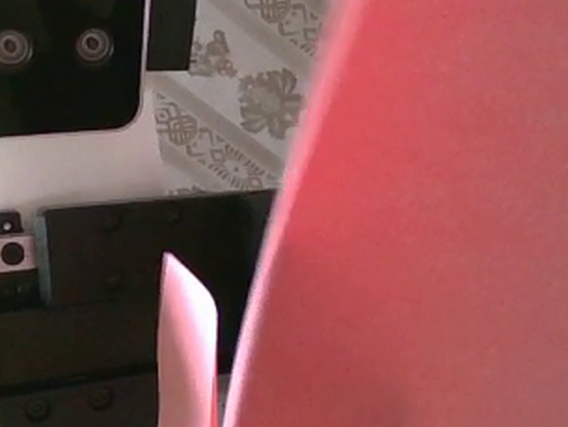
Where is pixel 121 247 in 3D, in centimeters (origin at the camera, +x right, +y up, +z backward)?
(-4.0, -0.8, -17.6)

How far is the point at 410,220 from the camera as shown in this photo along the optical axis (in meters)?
0.123

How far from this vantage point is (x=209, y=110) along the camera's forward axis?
696 mm

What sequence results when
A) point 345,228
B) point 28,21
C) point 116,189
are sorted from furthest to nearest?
point 116,189
point 28,21
point 345,228

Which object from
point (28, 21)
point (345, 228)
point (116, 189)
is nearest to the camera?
point (345, 228)

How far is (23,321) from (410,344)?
3.67 inches

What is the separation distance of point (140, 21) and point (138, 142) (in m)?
0.030

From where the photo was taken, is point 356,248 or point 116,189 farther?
point 116,189

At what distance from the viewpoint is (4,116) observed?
163mm

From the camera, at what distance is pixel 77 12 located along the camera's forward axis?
0.159 metres

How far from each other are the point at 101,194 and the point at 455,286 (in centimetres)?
9.4

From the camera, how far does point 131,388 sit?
182 millimetres

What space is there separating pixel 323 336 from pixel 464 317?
0.083ft

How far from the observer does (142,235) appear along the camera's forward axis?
0.583 ft

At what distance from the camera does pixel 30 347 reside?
0.170 m

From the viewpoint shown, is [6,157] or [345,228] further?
[6,157]

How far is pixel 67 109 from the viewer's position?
0.555 ft

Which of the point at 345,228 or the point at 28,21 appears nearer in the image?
the point at 345,228

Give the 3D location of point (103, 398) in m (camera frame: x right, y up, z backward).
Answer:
(-0.046, -0.047, -0.179)

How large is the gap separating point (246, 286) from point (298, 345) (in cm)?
6.9

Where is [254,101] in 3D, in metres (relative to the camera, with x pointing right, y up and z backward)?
(-0.030, 0.106, -0.701)

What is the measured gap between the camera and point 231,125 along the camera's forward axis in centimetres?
70.4

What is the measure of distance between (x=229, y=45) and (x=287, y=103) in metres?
0.078
